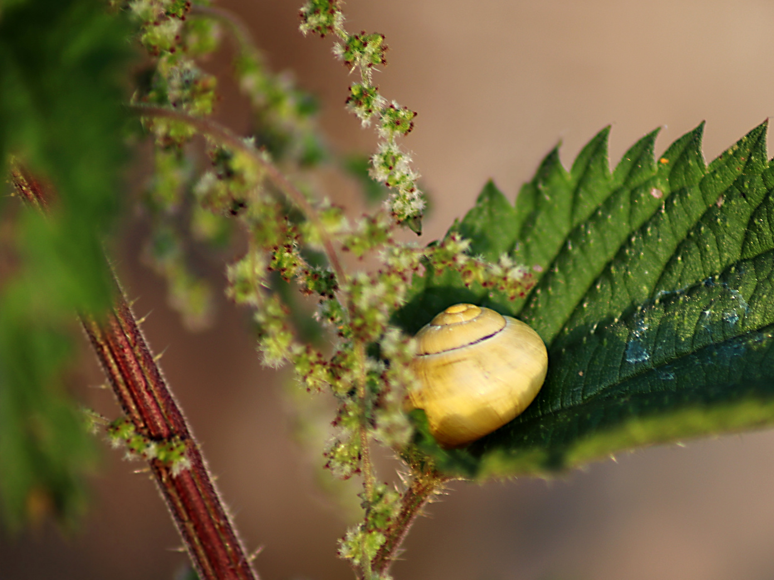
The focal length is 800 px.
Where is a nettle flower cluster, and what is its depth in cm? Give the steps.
Pixel: (142, 443)
Edges: (86, 416), (190, 466)
Size in the image = √((190 - 86)² + (466 - 416)²) = 115 px
True size ≈ 1.4 cm
Depth = focal length · true size / size in the image = 800 · 1.4 / 115 = 9.7 cm
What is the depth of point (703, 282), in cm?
11.4
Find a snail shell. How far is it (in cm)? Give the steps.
Pixel: (475, 373)
Edges: (430, 431), (519, 320)
Size in the image = √((519 - 430)² + (431 - 320)²) = 142 px
True size ≈ 1.9 cm
Depth = focal length · true size / size in the image = 800 · 1.9 / 142 = 10.7 cm
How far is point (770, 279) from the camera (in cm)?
10.8
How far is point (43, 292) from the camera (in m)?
0.06
